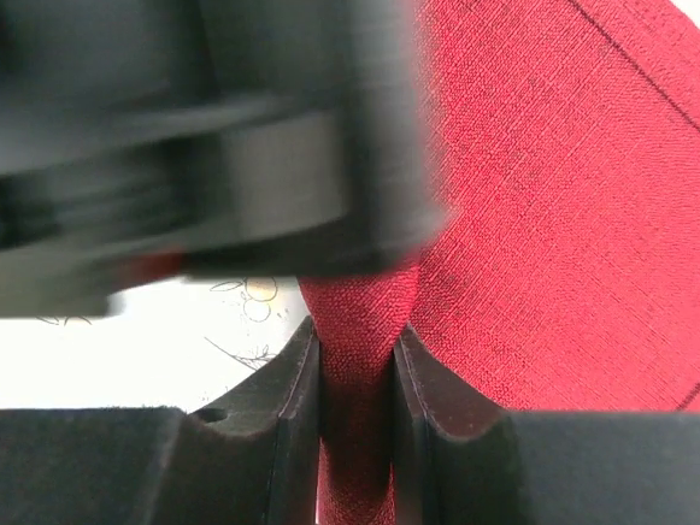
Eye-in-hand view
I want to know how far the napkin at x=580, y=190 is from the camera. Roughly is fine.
Looks like 0.15 m.
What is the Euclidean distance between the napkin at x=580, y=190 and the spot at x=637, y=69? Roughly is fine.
About 0.04 m apart.
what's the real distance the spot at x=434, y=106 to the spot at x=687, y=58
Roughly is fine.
Somewhere around 0.08 m.
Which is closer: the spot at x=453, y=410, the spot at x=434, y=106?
The spot at x=453, y=410 is in front.
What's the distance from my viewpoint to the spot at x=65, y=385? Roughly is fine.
Depth: 0.16 m.
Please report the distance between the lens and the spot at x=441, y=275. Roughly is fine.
About 0.15 m from the camera.
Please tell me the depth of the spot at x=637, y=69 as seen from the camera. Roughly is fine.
Roughly 0.14 m.
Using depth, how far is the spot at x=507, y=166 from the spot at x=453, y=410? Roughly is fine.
Just about 0.09 m.
